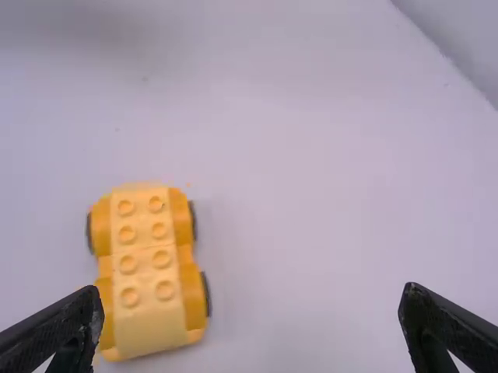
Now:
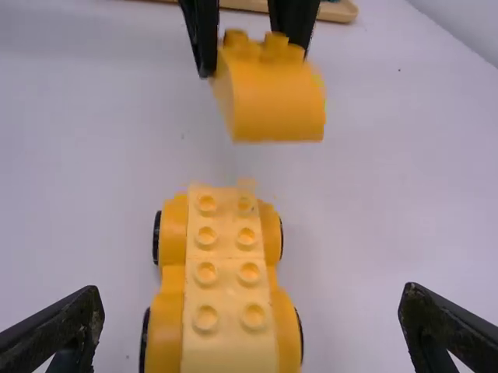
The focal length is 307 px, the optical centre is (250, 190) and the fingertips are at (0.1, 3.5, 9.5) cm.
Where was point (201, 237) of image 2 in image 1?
[122, 235]
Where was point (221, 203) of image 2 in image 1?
[137, 205]
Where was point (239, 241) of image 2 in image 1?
[152, 234]
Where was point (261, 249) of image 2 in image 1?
[171, 236]
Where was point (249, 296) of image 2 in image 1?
[161, 275]
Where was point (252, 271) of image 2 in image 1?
[164, 256]
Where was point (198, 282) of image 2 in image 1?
[122, 271]
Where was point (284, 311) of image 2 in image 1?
[191, 280]
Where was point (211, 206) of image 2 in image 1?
[128, 209]
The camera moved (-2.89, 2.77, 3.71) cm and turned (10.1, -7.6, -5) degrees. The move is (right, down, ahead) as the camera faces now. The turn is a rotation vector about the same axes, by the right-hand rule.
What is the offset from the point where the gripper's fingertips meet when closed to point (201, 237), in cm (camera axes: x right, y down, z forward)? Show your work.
In image 1: (122, 235)
Lens distortion: small
With the camera's turn undone = (122, 235) rotated by (-10.1, 7.6, 5) degrees = (158, 279)
Parallax in x = 158 - 201 = -43 px
Pixels from centre = 158 - 250 = -92 px
Depth = (focal length * move right - pixels from centre * move ahead) / parallax = (307 * (-2.89) - (-92) * 3.71) / (-43) = (-887.23 - (-341.32)) / (-43) = -545.91 / (-43) = 12.7 cm
Right of the camera = (x - centre x) * depth / focal length = (201 - 250) * 12.7 / 307 = -2.0 cm
Down from the camera = (y - centre y) * depth / focal length = (237 - 190) * 12.7 / 307 = 1.9 cm
Offset = (right, down, depth) - fingertips = (-2.0, 1.9, 12.7) - (0.1, 3.5, 9.5) = (-2.1, -1.6, 3.2) cm
If I closed now, would that point be between the fingertips? no
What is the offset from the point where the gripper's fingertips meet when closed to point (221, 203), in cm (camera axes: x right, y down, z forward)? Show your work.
In image 1: (137, 205)
Lens distortion: small
With the camera's turn undone = (137, 205) rotated by (-10.1, 7.6, 5) degrees = (176, 251)
Parallax in y = 251 - 203 = 48 px
Pixels from centre = 251 - 190 = 61 px
Depth = (focal length * move down - pixels from centre * move ahead) / parallax = (307 * 2.77 - 61 * 3.71) / 48 = (850.39 - 226.31) / 48 = 624.08 / 48 = 13.0 cm
Right of the camera = (x - centre x) * depth / focal length = (221 - 250) * 13.0 / 307 = -1.2 cm
Down from the camera = (y - centre y) * depth / focal length = (203 - 190) * 13.0 / 307 = 0.6 cm
Offset = (right, down, depth) - fingertips = (-1.2, 0.6, 13.0) - (0.1, 3.5, 9.5) = (-1.3, -2.9, 3.5) cm
If I closed now, would that point be between the fingertips? no
